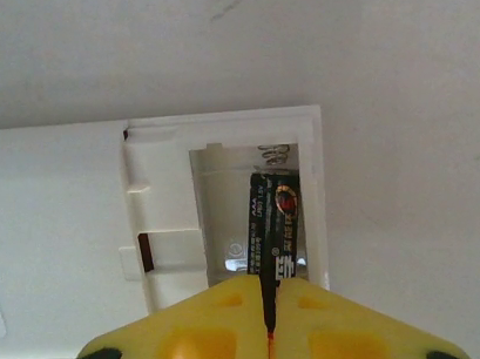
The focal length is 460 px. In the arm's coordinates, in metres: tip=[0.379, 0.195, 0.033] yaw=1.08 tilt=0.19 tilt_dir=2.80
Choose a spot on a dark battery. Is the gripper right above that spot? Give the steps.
Dark battery: at (275, 204)
Spot straight below the gripper: (273, 279)
Gap right in the picture ≈ 0.000 m
Gap up in the picture ≈ 0.017 m
Picture right, in the arm's axes = (cos(yaw), sin(yaw)) = (cos(1.08), sin(1.08)) = (0.471, 0.882)
Picture up, in the arm's axes = (-sin(yaw), cos(yaw)) = (-0.882, 0.471)
Move = gap right × picture right + gap up × picture up = 0.000 × (0.471, 0.882) + 0.017 × (-0.882, 0.471) = (-0.015, 0.008) m
Goal = tip + move = (0.379, 0.195) + (-0.015, 0.008) = (0.364, 0.203) m
Distance to move = √((-0.015)² + 0.008²) = 0.017 m
Lined up (within 0.02 m)? 0.017 < 0.02, so yes
